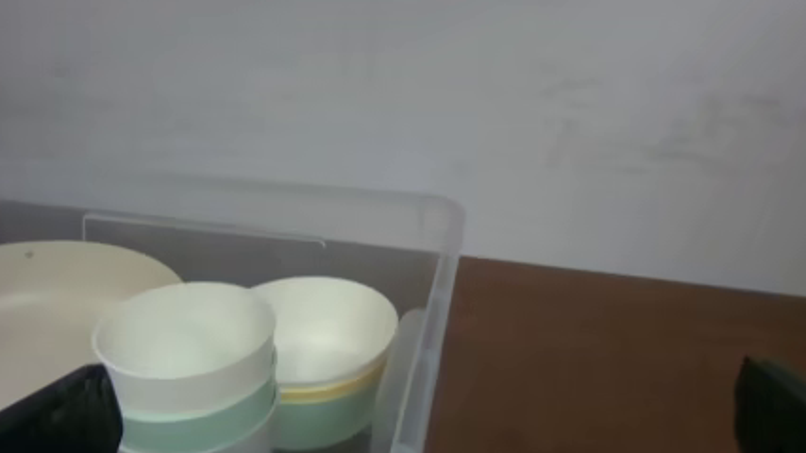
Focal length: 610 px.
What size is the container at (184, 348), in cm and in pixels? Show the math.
Real size ~ 7.4 cm
Opposite edges: (92, 346), (272, 353)
Size in pixels = sqrt((272 - 92)**2 + (353 - 346)**2) = 180 px
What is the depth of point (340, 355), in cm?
40.4
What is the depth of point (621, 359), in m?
0.491
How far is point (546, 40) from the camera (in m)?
0.589
